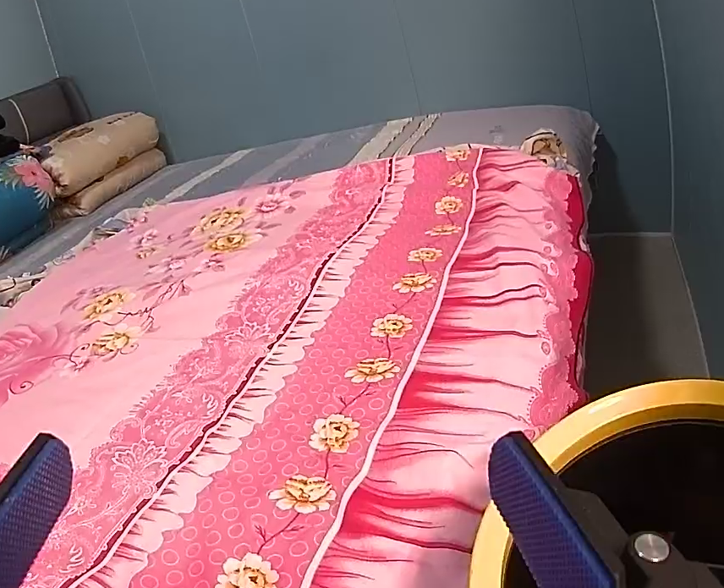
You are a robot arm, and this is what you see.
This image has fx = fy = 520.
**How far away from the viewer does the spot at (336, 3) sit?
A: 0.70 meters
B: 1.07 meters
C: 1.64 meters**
C

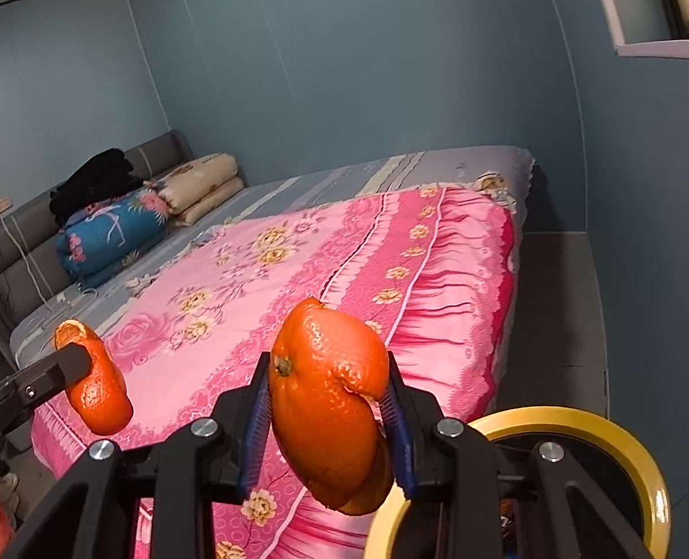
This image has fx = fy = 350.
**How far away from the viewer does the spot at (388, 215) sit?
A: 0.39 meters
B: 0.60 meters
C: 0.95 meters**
C

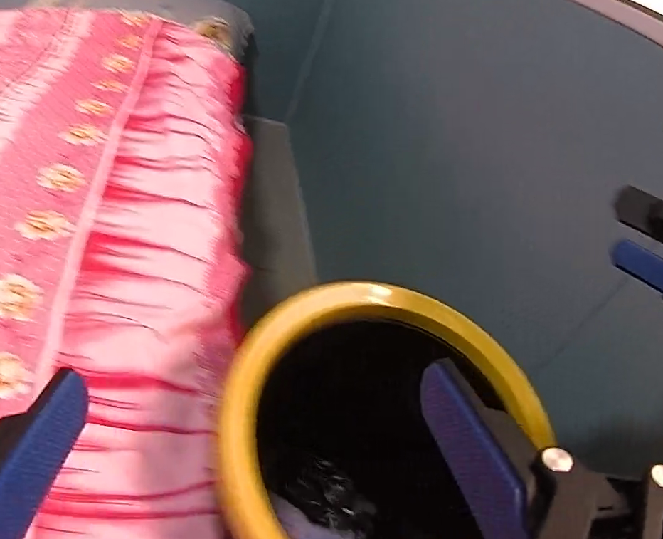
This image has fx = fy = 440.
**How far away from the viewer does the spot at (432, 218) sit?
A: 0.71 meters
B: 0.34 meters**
A

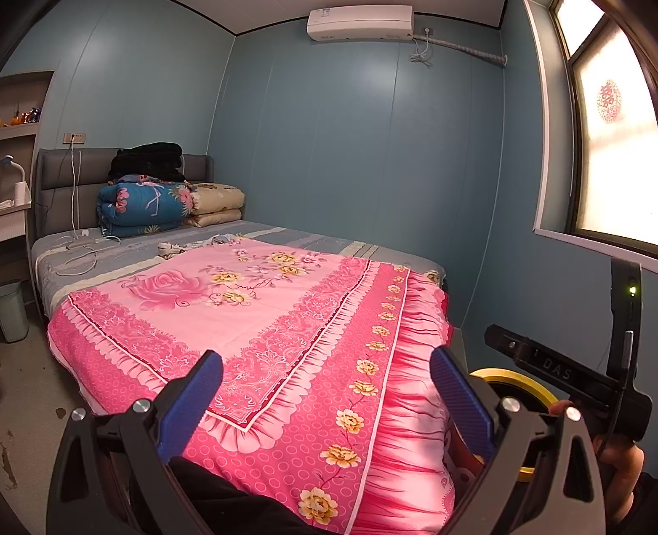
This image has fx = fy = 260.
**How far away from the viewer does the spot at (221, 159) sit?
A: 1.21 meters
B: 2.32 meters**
B

